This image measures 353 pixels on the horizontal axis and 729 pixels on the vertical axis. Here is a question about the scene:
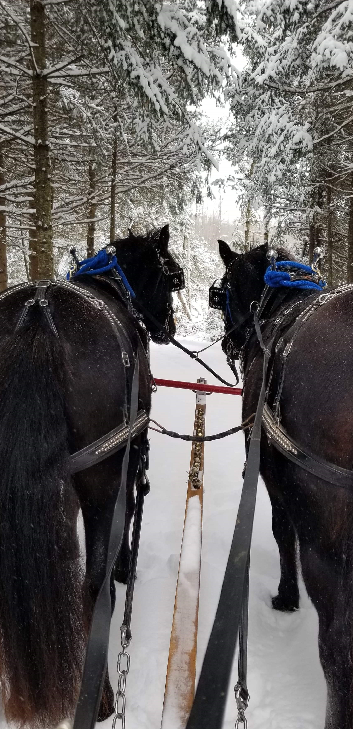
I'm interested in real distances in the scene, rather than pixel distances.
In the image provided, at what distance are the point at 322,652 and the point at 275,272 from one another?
2011mm

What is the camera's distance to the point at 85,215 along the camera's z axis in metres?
10.9

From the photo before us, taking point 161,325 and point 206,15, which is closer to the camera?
point 161,325

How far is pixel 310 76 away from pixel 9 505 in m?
6.45

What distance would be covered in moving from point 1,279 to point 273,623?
8482 mm

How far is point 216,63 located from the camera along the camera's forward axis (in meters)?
4.59

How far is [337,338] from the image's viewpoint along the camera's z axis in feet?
5.44

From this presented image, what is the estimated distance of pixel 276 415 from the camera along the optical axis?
75.9 inches

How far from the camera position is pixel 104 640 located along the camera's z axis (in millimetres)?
1127

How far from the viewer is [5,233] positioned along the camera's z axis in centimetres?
855

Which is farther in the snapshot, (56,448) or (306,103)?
(306,103)

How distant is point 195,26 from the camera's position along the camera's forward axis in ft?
13.5

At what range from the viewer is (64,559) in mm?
1590

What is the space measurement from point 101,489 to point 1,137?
710cm

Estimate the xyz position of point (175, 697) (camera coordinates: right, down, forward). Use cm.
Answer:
(-1, 146, 177)

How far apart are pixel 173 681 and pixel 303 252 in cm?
478

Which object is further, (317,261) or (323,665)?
(317,261)

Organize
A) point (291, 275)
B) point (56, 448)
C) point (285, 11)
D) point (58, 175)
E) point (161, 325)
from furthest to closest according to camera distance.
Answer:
point (58, 175) > point (285, 11) > point (161, 325) > point (291, 275) > point (56, 448)

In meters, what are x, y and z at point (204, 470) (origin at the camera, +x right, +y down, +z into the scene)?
(0.34, 1.28, 4.80)

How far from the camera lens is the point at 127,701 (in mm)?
2004

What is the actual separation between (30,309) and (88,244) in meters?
9.53

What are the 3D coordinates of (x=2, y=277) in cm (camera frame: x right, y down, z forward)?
(-390, -196, 878)

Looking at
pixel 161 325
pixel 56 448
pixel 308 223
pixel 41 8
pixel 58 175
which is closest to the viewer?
pixel 56 448
